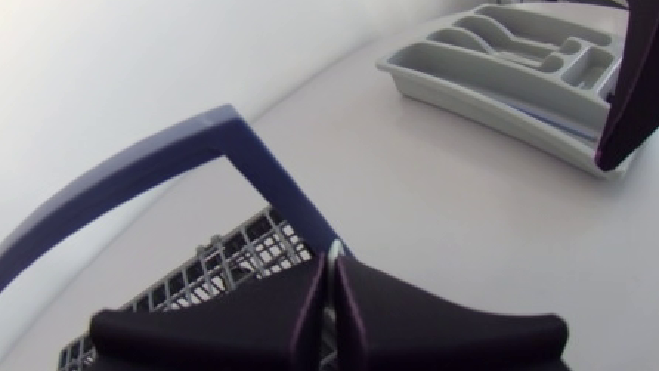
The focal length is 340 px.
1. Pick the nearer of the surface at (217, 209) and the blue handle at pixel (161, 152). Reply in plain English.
Looks like the blue handle at pixel (161, 152).
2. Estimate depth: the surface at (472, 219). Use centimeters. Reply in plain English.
27.8 centimetres or so.
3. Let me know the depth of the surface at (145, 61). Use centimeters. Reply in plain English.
About 46.2 centimetres.
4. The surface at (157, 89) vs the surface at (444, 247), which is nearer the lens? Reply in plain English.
The surface at (444, 247) is nearer the lens.
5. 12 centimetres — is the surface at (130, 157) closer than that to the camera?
Yes
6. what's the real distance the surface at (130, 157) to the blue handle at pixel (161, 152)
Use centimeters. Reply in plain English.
Best guess: 1.0 centimetres.
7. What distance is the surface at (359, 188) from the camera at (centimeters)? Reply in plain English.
36.4 centimetres.
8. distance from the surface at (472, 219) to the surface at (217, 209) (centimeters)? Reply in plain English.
32.1 centimetres or so.
